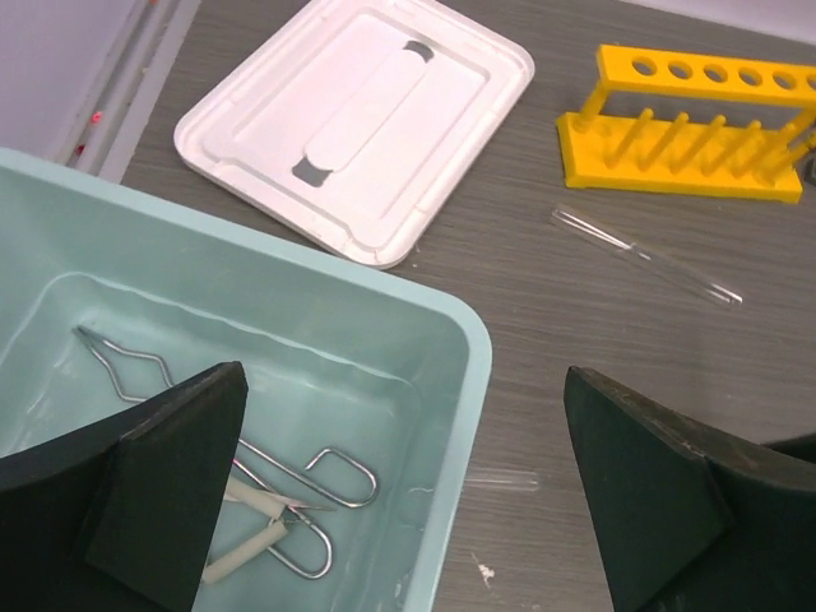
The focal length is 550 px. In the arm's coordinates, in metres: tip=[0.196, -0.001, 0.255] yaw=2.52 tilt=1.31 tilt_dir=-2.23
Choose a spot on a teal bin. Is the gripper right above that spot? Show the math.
Teal bin: pixel (24, 249)
Going straight down, the gripper lands at: (355, 488)
Gap right in the picture ≈ -0.201 m
Gap up in the picture ≈ 0.119 m
Picture right, in the arm's axes = (cos(yaw), sin(yaw)) = (cos(2.52), sin(2.52)) = (-0.813, 0.582)
Picture up, in the arm's axes = (-sin(yaw), cos(yaw)) = (-0.582, -0.813)
Move = gap right × picture right + gap up × picture up = -0.201 × (-0.813, 0.582) + 0.119 × (-0.582, -0.813) = (0.094, -0.214) m
Target = tip + move = (0.196, -0.001) + (0.094, -0.214) = (0.290, -0.215) m
Length of the move = √(0.094² + (-0.214)²) = 0.234 m
Lined up (within 0.02 m)? 0.234 ≥ 0.02, so no
